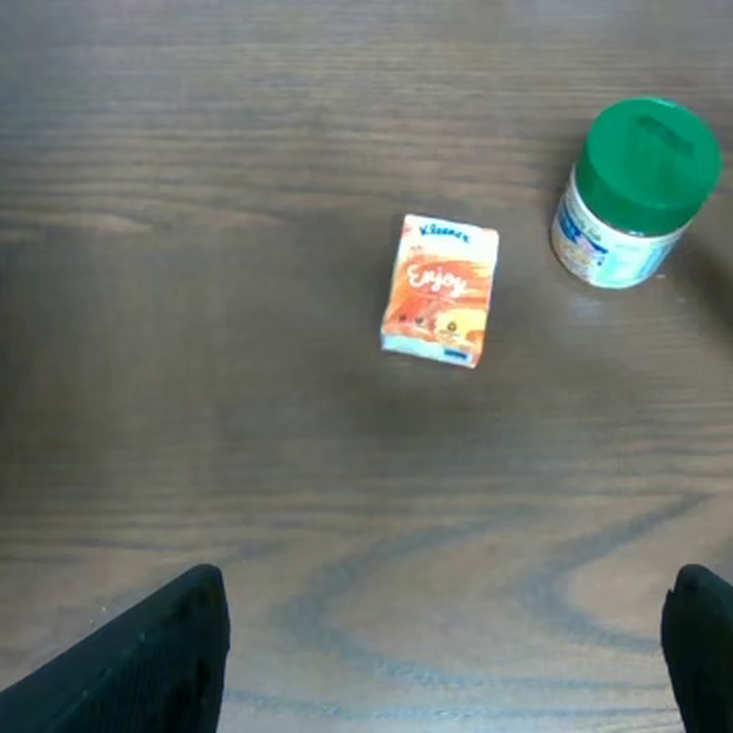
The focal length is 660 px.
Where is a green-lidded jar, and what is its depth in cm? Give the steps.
Pixel: (644, 180)
Endpoints: (590, 281), (677, 106)
Span in pixels = √((677 − 590)² + (281 − 106)²) = 195 px
Real span ≈ 9.7 cm
Depth = focal length × real span / span in pixels = 660 × 9.7 / 195 = 32.8 cm
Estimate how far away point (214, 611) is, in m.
0.091
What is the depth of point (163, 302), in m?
0.360
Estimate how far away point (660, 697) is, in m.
0.303
